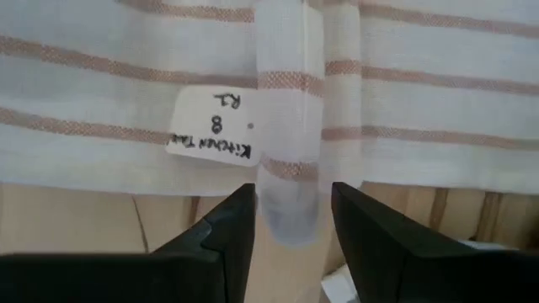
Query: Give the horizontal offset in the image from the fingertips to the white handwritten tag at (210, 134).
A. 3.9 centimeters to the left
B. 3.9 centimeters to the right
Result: A.
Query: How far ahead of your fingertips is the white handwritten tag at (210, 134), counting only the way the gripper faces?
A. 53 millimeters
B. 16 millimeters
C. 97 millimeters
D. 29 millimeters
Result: D.
